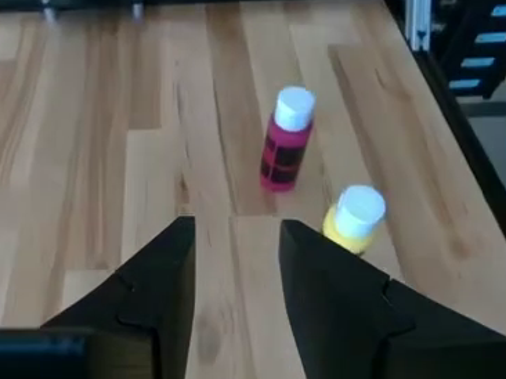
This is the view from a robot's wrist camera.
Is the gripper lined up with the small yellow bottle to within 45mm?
nope
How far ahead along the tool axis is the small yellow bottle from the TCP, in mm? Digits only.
147
